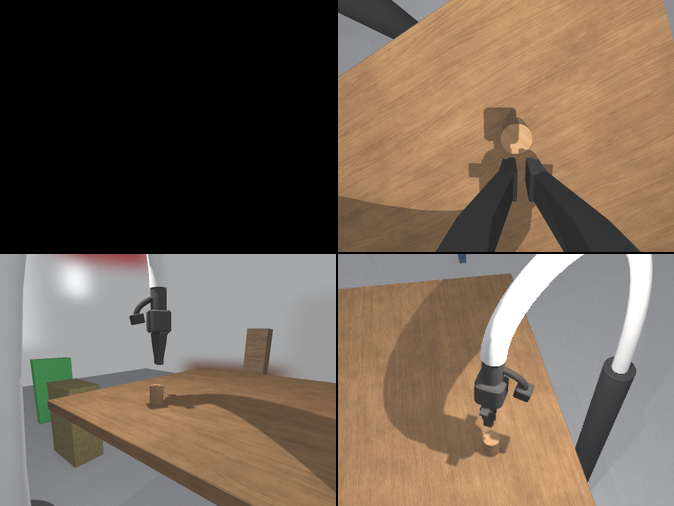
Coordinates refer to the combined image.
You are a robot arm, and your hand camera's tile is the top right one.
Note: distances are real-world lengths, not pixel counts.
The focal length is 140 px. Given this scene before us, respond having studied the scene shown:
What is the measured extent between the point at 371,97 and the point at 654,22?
1.374 ft

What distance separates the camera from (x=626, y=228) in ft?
0.868

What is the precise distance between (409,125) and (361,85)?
0.088m

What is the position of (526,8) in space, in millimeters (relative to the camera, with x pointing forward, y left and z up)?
(186, -28, 157)

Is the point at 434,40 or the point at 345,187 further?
the point at 345,187

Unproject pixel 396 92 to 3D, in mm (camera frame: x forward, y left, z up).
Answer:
(212, 166, 51)

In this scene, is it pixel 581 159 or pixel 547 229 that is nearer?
pixel 581 159

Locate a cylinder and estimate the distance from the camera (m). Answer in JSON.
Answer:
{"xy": [515, 135], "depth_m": 0.172}

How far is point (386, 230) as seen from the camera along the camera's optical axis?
27.0 cm

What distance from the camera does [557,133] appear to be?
22.4 cm

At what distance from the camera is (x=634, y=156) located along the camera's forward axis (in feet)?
0.761

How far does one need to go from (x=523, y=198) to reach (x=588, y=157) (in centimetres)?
13.3

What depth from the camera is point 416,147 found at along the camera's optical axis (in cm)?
23.1

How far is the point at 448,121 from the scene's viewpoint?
0.221 meters

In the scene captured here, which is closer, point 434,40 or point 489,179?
point 434,40

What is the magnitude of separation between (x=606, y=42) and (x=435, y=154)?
0.309 metres

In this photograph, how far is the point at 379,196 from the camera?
0.253 meters

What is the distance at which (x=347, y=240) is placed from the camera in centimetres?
27.7
